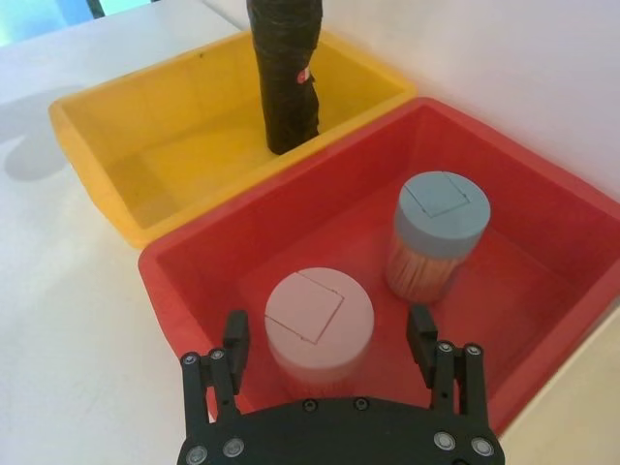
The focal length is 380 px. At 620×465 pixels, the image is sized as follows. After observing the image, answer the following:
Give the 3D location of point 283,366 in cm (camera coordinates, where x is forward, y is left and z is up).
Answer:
(18.1, 1.4, -6.4)

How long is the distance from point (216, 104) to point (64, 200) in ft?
0.54

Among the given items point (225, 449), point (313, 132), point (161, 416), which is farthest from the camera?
point (313, 132)

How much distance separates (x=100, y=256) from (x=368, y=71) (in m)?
0.28

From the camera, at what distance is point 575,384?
0.769ft

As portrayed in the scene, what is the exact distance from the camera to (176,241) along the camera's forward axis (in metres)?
0.22

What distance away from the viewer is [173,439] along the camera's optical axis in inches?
9.17

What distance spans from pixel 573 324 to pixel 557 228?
0.333 ft

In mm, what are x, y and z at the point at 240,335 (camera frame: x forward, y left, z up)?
(155, 29, -42)

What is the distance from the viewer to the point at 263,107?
32.2 centimetres

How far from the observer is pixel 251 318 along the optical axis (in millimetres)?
265

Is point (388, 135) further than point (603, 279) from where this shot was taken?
Yes

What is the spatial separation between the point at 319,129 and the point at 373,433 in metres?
0.31

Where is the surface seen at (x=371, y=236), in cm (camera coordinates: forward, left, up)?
(30.0, -4.7, -0.3)

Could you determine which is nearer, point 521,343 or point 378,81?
point 521,343

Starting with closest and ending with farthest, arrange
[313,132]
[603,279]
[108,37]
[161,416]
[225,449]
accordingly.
[225,449] < [603,279] < [161,416] < [313,132] < [108,37]

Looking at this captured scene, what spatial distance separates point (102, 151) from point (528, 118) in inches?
13.88

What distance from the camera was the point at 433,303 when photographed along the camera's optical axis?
26.9cm

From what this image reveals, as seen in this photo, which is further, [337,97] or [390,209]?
[337,97]

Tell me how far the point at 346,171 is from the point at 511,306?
0.496 ft

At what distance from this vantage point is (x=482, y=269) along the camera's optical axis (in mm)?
281

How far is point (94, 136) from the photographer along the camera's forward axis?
319mm

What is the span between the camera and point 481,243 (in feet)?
0.96
